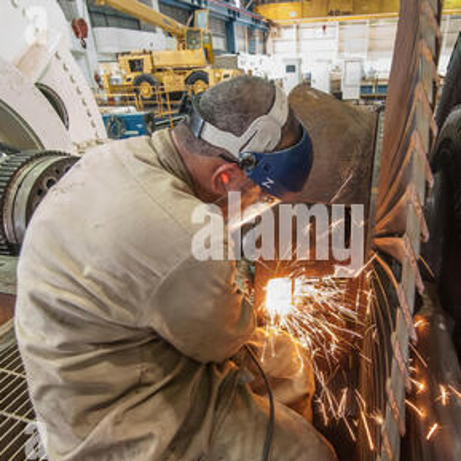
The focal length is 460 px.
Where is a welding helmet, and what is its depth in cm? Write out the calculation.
Location: (260, 147)
Endpoints: (190, 109), (308, 173)
Span in the image = sqrt((308 - 190)^2 + (173 - 109)^2) = 134 px
Actual span: about 30.5 cm
Depth = focal length * actual span / span in the image = 460 * 30.5 / 134 = 104.7 cm
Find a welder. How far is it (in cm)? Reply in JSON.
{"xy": [166, 307], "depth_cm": 93.5}
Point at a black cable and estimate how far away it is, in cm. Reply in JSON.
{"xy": [271, 413], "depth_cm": 114.8}
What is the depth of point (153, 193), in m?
0.934
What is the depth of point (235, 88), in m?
1.019
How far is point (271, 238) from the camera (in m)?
1.458
